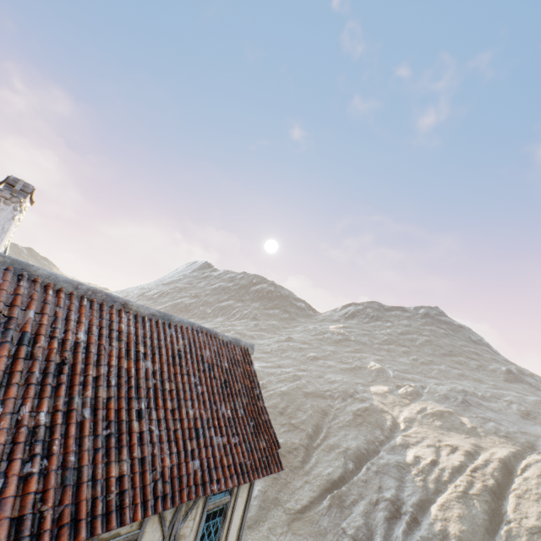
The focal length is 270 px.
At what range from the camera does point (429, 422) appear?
37.6m

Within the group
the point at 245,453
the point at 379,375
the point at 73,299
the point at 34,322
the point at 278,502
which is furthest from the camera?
the point at 379,375

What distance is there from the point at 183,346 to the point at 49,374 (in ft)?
10.4

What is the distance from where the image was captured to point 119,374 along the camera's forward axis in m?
5.08

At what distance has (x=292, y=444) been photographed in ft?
99.2

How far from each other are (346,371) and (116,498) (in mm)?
57167

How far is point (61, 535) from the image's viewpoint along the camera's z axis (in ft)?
10.4

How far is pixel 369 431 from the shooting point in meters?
33.9

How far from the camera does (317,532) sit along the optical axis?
68.2ft

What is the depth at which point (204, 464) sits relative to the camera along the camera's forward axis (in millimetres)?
5461

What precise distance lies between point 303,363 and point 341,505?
113 ft

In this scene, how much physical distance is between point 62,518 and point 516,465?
4389 centimetres

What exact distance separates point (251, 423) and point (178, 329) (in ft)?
11.0

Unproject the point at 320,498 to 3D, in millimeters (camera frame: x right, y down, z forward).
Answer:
(4445, 20134, 23906)

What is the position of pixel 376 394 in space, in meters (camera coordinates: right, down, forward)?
(17.99, 21.00, 45.88)

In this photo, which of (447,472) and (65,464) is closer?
(65,464)

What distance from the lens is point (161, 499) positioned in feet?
14.4

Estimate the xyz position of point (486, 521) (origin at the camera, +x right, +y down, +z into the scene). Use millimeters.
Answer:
(17366, 20153, 21750)

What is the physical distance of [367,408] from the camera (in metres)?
38.4

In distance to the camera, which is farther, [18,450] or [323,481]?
[323,481]

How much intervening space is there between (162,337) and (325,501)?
25661mm

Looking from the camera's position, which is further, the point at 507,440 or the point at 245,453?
the point at 507,440

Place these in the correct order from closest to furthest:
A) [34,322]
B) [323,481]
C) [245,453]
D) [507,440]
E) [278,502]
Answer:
[34,322], [245,453], [278,502], [323,481], [507,440]
